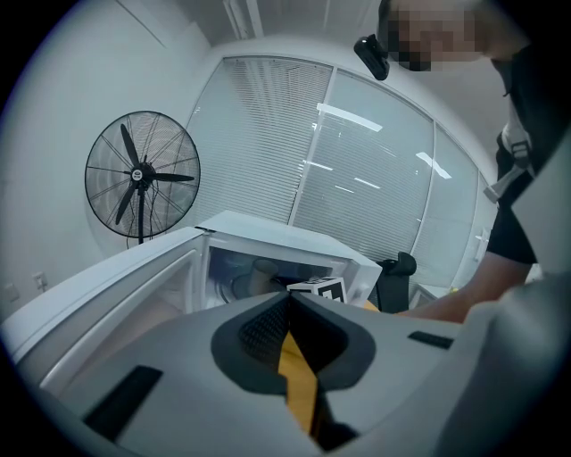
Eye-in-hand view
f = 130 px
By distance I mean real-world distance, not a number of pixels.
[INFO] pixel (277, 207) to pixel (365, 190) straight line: 0.647 meters
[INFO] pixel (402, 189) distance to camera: 0.864 meters
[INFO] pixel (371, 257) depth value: 0.954 meters
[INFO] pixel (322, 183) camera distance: 0.886 meters
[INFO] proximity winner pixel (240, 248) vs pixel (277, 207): pixel (240, 248)
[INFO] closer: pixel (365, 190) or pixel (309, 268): pixel (309, 268)
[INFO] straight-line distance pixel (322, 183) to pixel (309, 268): 0.662 meters
